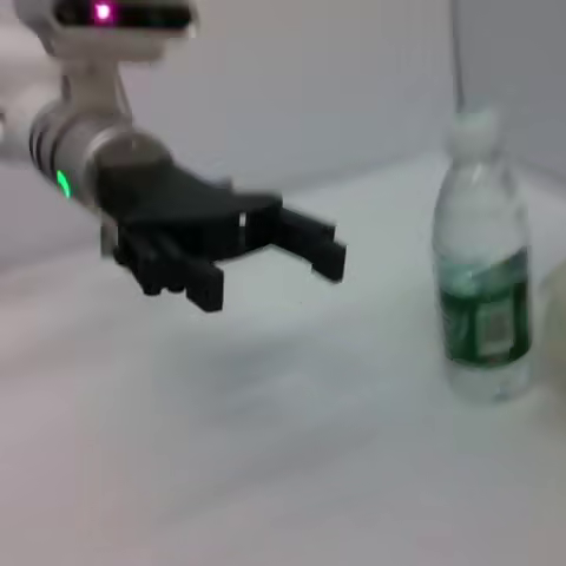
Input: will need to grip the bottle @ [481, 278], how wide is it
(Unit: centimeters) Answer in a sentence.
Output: The breadth of the bottle @ [481, 278] is about 5.7 centimeters.
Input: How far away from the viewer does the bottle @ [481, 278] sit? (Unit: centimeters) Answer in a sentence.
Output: The camera sees the bottle @ [481, 278] at a depth of 42.7 centimeters.
